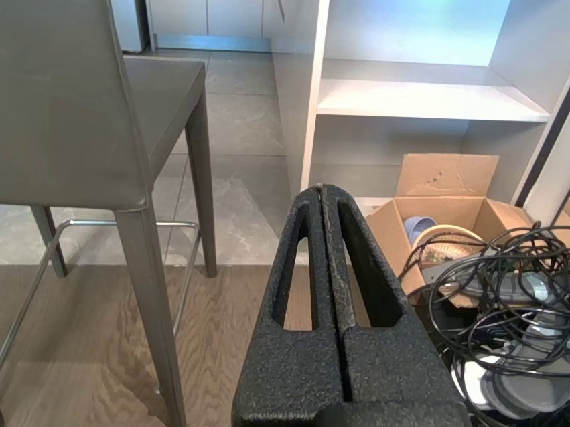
What is the depth value of pixel (230, 191), in cm?
=> 147
Quick one: depth of pixel (289, 123), in cm?
=> 136
I want the one farther from the camera, pixel (303, 288) or pixel (207, 16).
=> pixel (207, 16)
What's the depth to pixel (568, 417), in cm?
=> 62
